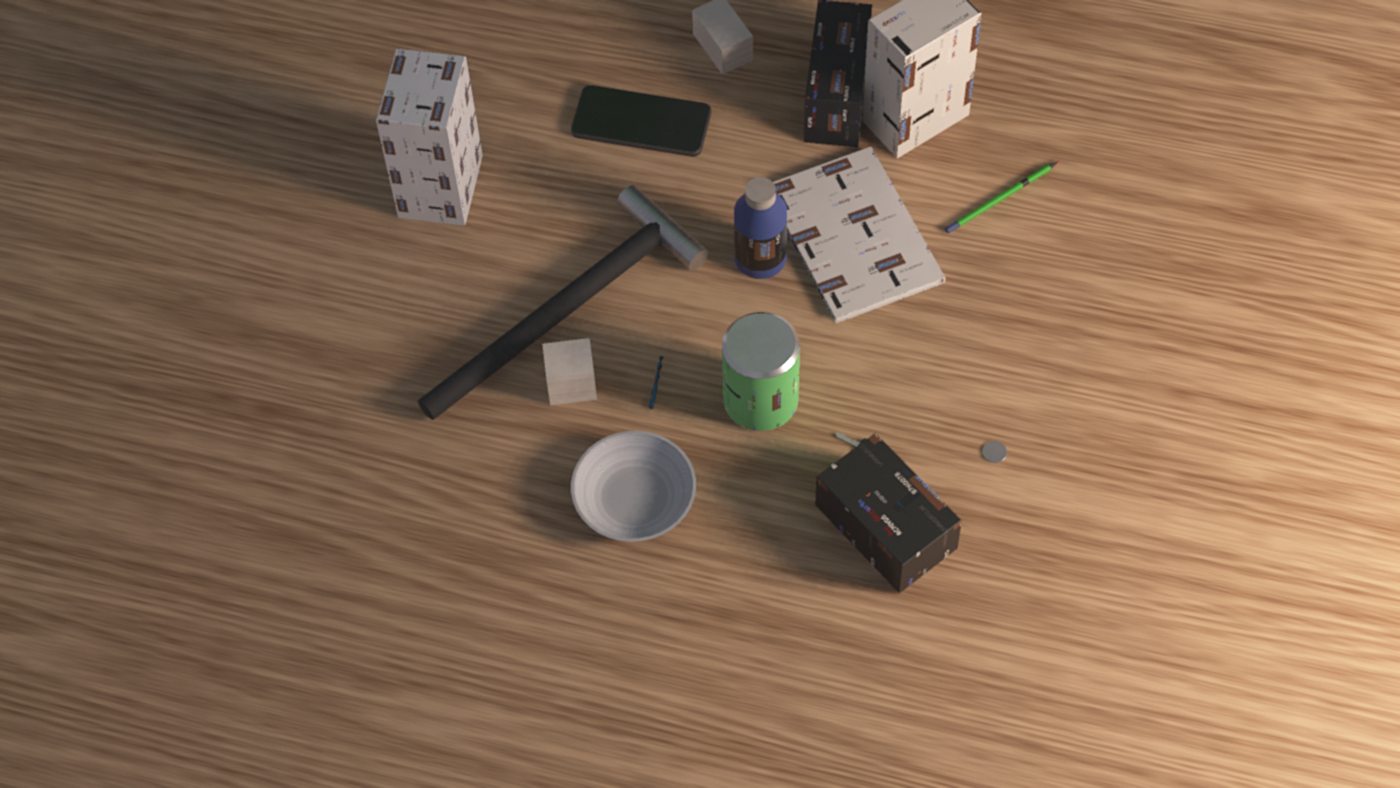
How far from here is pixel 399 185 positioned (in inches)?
97.41

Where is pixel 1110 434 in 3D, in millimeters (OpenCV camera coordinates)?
(401, 40, 2380)

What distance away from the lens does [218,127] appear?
102.01 inches

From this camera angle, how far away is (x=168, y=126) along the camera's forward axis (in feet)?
8.508

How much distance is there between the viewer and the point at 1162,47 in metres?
2.617

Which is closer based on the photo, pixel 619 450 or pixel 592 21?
pixel 619 450

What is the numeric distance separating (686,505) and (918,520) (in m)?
0.224

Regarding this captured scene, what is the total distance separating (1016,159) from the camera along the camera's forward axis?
8.358 ft

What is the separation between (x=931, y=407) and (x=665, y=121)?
1.431 feet

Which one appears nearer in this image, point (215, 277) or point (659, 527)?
point (659, 527)

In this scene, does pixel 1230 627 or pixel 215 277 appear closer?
pixel 1230 627

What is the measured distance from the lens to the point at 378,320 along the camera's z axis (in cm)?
246.5

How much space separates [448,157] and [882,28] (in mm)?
450

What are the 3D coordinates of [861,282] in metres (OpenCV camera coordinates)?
(0.163, -0.113, 2.463)

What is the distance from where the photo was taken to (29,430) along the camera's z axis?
2409mm

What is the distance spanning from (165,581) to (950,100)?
93.2cm

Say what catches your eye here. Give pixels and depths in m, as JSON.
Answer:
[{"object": "coin", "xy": [994, 452], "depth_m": 2.371}]

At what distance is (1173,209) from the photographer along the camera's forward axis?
2512 millimetres
